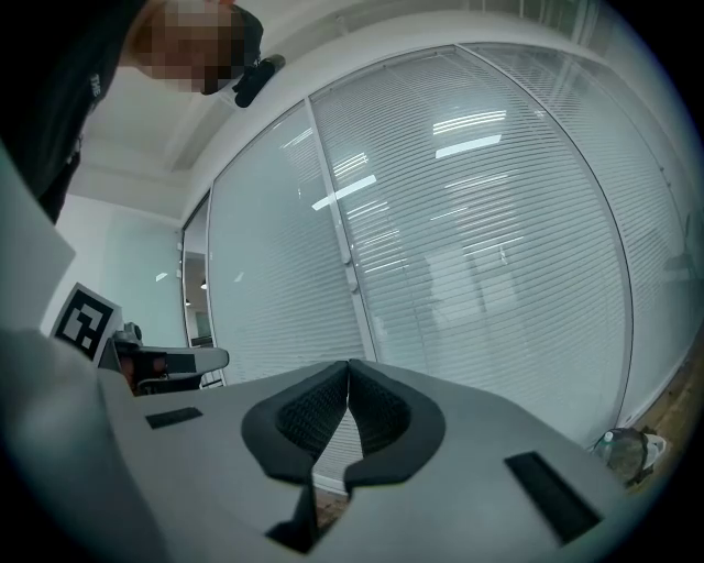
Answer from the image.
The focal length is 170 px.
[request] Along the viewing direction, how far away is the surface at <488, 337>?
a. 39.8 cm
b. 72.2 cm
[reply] a
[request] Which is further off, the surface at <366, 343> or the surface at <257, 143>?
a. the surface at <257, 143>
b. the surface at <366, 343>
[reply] a
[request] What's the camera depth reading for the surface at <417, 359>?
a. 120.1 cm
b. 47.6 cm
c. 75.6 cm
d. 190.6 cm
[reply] b
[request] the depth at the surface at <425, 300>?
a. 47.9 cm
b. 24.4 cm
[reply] a
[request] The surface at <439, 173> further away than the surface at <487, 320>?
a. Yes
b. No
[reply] a
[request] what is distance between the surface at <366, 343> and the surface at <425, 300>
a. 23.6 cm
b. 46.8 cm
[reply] a
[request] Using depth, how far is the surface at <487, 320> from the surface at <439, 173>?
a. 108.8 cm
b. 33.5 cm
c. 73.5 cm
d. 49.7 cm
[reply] d
